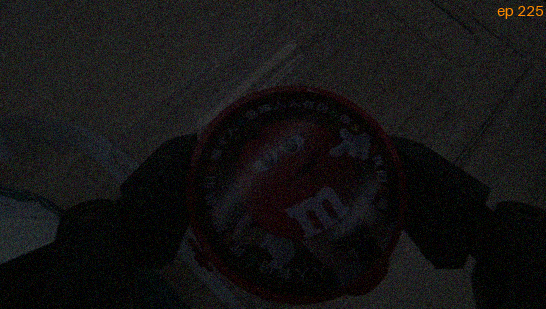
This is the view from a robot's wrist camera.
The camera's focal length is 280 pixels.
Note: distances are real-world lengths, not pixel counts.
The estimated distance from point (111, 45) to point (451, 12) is 361 millimeters.
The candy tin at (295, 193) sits 69 millimeters from the camera.
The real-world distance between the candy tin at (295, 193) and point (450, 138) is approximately 256 millimeters.
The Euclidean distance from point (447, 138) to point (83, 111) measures 340 millimeters.
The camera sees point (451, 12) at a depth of 307 millimeters.
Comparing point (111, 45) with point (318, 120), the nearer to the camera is point (318, 120).
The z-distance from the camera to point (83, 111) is 252 millimeters.
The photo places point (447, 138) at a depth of 265 millimeters.
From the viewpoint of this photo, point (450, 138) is 265 millimeters away.
